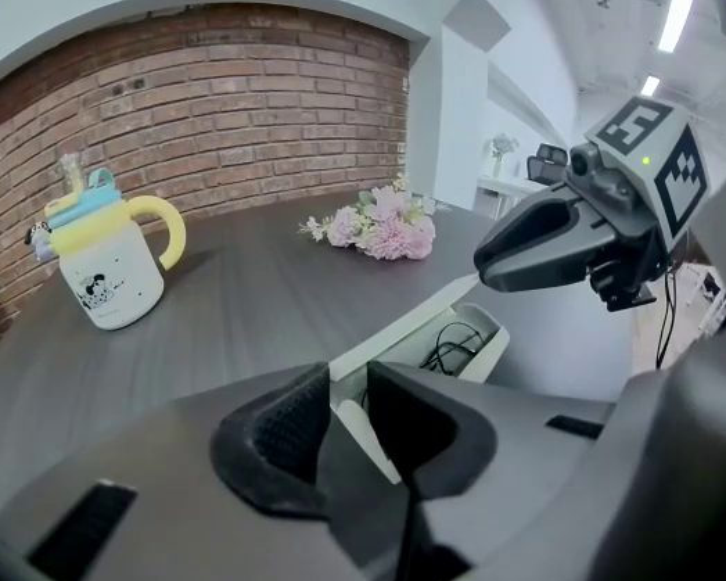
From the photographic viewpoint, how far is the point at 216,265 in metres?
0.283

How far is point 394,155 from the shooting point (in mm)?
857

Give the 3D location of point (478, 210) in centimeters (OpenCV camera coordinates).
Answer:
(91.8, -60.5, 146.4)

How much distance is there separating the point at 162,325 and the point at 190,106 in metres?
0.651

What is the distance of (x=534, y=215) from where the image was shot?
0.150 meters

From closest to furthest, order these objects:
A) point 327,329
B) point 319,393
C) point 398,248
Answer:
point 319,393 < point 327,329 < point 398,248

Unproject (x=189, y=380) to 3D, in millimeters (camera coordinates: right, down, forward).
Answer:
(-148, 84, 143)

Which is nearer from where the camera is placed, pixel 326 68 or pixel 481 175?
pixel 326 68

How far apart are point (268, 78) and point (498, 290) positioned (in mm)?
818

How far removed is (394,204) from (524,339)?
22.8 centimetres

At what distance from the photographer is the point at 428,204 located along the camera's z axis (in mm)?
263

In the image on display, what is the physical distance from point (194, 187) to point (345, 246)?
1.888 feet

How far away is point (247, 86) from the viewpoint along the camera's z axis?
15.90 inches

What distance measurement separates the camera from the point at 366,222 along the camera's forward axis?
0.947 ft

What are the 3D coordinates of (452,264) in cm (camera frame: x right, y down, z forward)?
(13.6, -3.8, 30.6)

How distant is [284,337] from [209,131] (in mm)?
685

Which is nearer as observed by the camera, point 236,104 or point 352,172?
point 236,104

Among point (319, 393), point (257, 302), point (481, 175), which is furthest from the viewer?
point (481, 175)

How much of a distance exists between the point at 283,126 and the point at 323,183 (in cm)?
26.2

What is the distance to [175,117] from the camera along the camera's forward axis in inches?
13.34

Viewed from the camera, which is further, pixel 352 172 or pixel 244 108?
pixel 352 172

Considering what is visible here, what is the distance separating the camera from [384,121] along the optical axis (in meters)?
0.730

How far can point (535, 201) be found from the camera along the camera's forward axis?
14.6 centimetres
